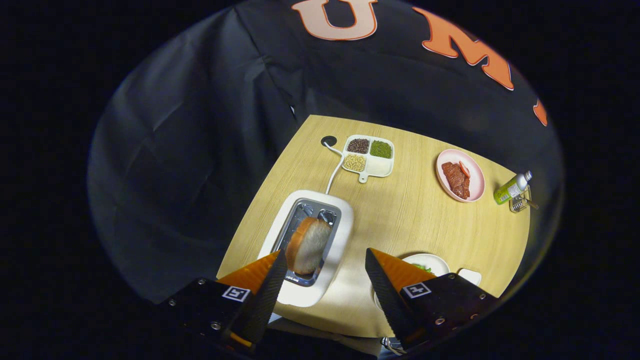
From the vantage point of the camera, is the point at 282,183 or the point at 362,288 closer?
the point at 362,288

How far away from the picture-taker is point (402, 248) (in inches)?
13.88

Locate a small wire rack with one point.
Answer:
(520, 202)

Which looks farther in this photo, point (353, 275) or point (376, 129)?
point (376, 129)

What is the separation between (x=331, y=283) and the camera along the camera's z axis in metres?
0.34

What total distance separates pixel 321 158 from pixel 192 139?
1.917 ft

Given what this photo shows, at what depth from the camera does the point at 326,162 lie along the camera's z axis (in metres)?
0.52

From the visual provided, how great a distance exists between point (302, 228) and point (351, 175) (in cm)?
31.8

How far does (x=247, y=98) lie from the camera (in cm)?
61.6

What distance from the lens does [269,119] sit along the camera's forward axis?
774 mm

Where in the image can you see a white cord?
(334, 172)

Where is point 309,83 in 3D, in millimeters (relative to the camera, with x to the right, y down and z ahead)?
(-80, -597, 674)

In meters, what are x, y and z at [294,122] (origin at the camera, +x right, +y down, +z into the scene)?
(-0.180, -0.427, 0.879)

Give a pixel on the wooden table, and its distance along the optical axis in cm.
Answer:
(400, 220), 39.2 cm

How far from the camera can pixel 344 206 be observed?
0.851 ft

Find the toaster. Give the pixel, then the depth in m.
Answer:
[341,230], 0.241 m

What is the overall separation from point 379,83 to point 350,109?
249 millimetres

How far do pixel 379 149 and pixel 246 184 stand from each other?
74.0cm

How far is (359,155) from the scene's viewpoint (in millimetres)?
497

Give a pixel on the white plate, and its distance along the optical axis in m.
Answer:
(432,262), 0.301 m

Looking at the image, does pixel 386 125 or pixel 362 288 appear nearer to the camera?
pixel 362 288

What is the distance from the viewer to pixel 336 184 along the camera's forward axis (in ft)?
1.56
